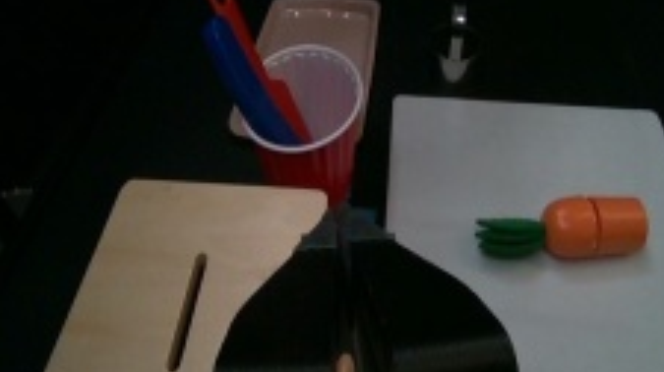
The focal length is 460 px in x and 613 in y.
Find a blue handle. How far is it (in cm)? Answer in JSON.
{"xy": [240, 78], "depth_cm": 34.0}
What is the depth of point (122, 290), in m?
0.27
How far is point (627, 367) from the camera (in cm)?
32.6
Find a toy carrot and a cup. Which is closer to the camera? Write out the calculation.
Toy carrot: at (576, 225), depth ≈ 35.2 cm
Cup: at (326, 87), depth ≈ 41.6 cm
Compare the depths: 35.2 < 41.6
Answer: toy carrot
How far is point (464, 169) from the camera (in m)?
0.44
